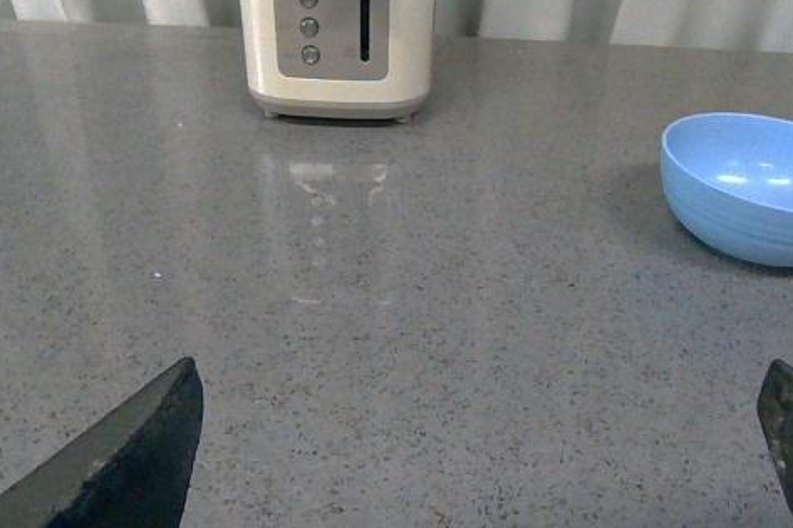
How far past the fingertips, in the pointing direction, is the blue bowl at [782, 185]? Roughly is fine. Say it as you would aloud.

thirty-two centimetres

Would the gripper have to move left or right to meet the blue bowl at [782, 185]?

right

